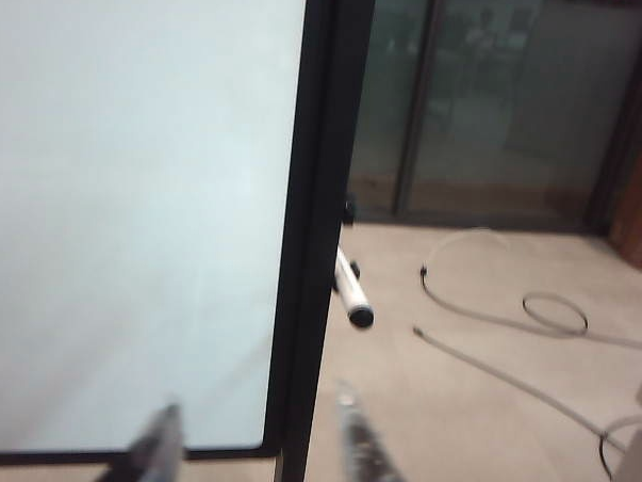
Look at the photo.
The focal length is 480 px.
Prompt: Approach-axis distance from fingertips to the pen @ column 346, row 286, please. Measure in cm. A rough figure will do.
Response: About 18 cm.

Prompt: The pen @ column 346, row 286: left or right of the hand?
Response: Right.

